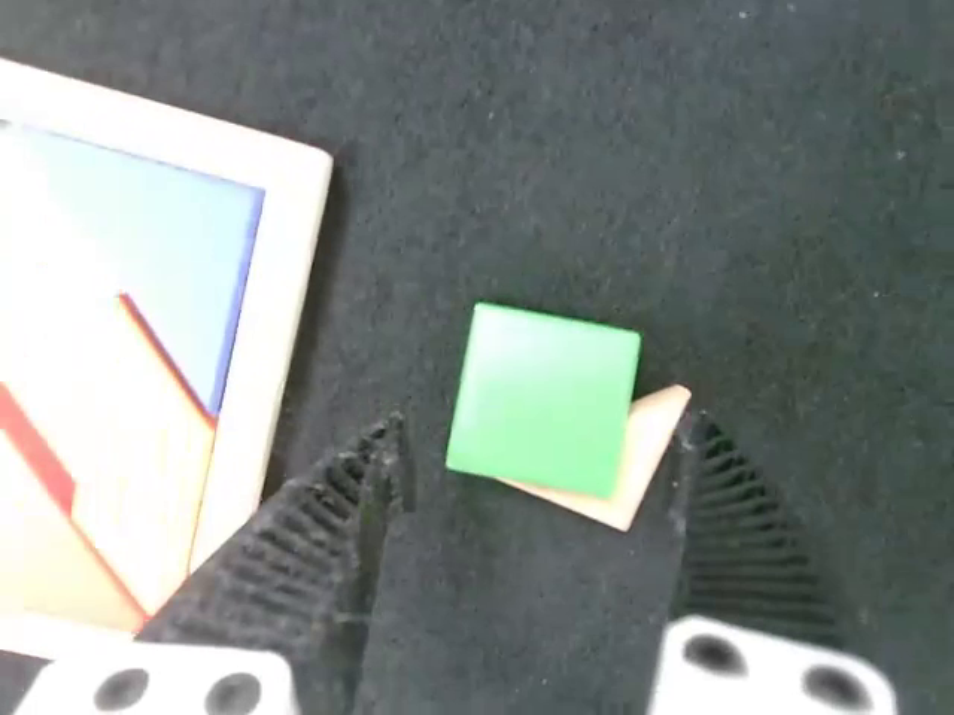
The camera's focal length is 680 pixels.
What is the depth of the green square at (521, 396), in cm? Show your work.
True span ≈ 3.4 cm
Edges: (460, 385), (626, 415)
Span in pixels = √((626 - 460)² + (415 - 385)²) = 169 px
Depth = focal length · true span / span in pixels = 680 · 3.4 / 169 = 13.7 cm
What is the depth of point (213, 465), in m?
0.145
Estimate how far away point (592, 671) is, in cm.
16.4
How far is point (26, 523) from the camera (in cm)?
14.3
